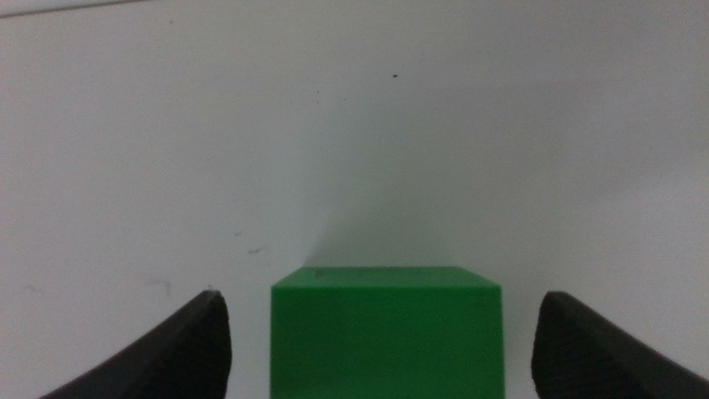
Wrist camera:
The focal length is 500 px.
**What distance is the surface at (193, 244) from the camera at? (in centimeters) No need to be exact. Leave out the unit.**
17

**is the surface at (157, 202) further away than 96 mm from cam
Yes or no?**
Yes

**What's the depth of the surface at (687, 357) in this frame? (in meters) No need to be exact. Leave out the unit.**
0.17

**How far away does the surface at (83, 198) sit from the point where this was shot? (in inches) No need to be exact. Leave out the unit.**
7

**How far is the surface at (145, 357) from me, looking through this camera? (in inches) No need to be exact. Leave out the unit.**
3

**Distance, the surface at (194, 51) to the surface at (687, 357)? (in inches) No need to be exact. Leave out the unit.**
8

